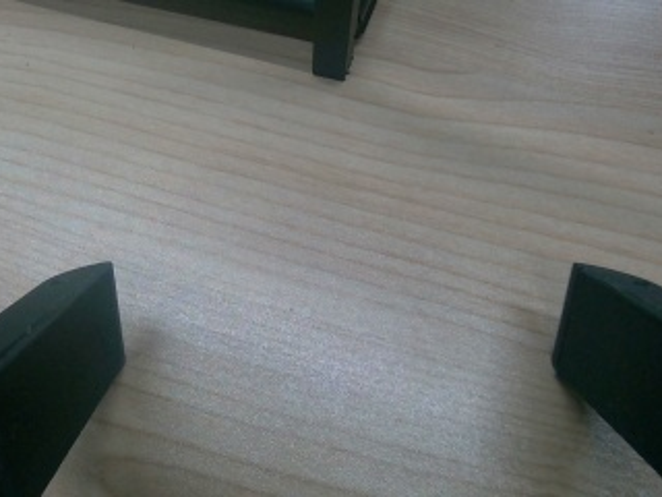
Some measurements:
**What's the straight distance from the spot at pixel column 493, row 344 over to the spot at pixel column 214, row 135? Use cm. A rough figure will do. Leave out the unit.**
9

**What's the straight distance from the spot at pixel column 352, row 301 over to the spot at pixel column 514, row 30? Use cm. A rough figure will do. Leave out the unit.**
12

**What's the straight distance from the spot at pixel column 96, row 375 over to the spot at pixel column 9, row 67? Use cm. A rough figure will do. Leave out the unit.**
12

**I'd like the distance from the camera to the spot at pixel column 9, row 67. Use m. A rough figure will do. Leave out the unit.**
0.14

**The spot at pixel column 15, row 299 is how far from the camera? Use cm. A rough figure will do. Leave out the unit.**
11

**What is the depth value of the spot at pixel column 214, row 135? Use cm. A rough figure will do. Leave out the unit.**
13

